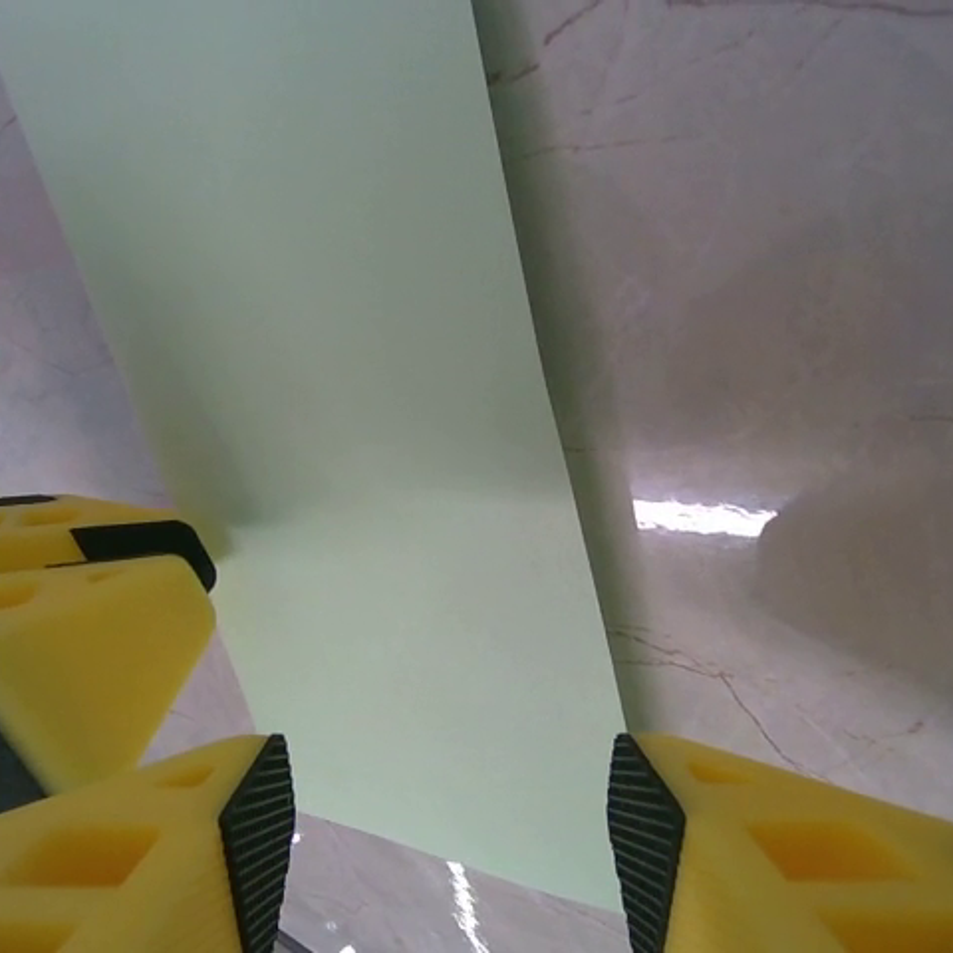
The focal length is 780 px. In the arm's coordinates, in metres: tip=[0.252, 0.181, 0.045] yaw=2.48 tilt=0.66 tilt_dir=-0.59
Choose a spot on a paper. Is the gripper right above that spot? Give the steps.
Paper: pixel (272, 177)
Going straight down, the gripper lands at: (599, 612)
Gap right in the picture ~ -0.061 m
Gap up in the picture ~ 0.059 m
Picture right, in the arm's axes = (cos(yaw), sin(yaw)) = (cos(2.48), sin(2.48)) = (-0.789, 0.614)
Picture up, in the arm's axes = (-sin(yaw), cos(yaw)) = (-0.614, -0.789)
Move = gap right * picture right + gap up * picture up = -0.061 * (-0.789, 0.614) + 0.059 * (-0.614, -0.789) = (0.012, -0.084) m
Goal = tip + move = (0.252, 0.181) + (0.012, -0.084) = (0.264, 0.097) m
Distance to move = sqrt(0.012**2 + (-0.084)**2) = 0.085 m
Lined up (within 0.02 m)? 0.085 >= 0.02, so no
